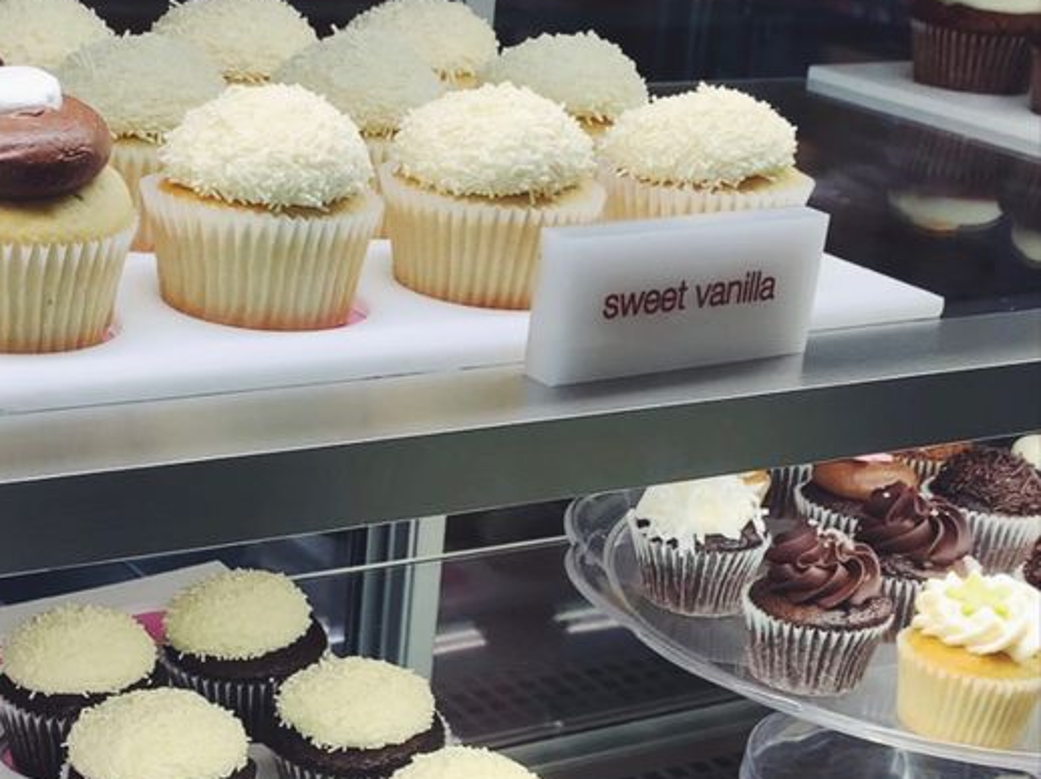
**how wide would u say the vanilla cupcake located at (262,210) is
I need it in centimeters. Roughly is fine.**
approximately 7 centimeters

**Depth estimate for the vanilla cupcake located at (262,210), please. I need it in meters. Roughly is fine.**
approximately 0.88 meters

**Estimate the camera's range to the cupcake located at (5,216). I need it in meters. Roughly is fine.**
approximately 0.85 meters

